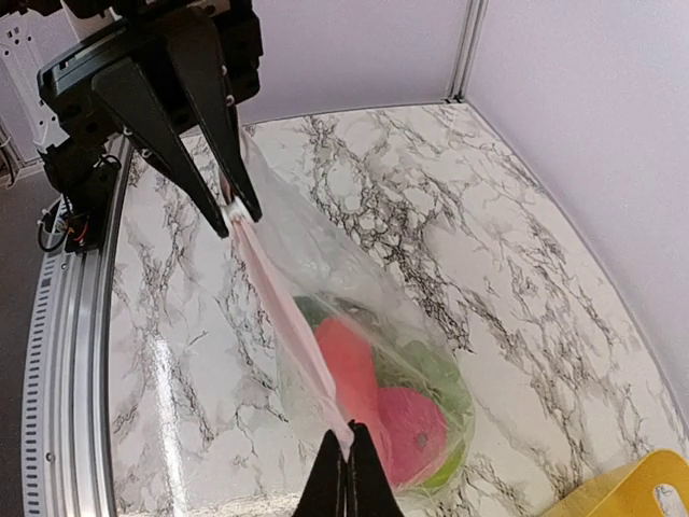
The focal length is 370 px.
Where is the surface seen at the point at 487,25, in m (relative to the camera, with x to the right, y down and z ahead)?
(0.319, -0.486, 0.635)

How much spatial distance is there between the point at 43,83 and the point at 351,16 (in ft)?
2.148

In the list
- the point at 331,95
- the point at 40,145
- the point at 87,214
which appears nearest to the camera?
the point at 40,145

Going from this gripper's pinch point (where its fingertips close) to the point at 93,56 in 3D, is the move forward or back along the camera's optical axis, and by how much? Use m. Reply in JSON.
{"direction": "forward", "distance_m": 0.018}

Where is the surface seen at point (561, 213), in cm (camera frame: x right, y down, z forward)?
(38.4, -7.2, 55.0)

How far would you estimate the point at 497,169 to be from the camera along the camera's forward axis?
0.608 meters

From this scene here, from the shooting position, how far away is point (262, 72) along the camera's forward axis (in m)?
0.655

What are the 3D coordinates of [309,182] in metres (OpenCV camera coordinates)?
(-0.040, -0.113, 0.566)

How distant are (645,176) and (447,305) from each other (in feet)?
1.163

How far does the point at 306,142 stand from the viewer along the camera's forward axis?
0.627 m

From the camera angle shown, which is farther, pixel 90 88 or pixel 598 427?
pixel 598 427

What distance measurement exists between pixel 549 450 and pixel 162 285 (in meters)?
0.511

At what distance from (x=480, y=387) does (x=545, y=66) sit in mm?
547

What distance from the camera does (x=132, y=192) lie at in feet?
1.806

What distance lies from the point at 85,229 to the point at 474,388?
578mm

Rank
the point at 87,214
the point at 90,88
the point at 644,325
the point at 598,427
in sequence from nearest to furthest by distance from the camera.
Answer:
the point at 90,88 < the point at 598,427 < the point at 644,325 < the point at 87,214

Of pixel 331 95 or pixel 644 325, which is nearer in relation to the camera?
pixel 644 325

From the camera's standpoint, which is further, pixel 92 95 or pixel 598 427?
pixel 598 427

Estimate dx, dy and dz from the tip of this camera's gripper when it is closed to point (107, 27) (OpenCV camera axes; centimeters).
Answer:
(-9.8, -14.9, 2.3)

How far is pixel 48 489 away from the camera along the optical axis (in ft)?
0.897

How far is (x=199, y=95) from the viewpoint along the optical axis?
0.120 metres

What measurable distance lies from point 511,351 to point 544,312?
8.2 cm

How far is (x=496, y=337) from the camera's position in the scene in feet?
1.366

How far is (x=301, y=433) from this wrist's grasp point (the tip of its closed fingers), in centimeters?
28.6

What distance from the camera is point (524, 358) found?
399 mm

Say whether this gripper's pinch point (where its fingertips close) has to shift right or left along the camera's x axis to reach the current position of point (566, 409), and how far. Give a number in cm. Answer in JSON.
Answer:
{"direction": "right", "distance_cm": 27.4}

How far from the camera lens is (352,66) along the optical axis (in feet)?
2.286
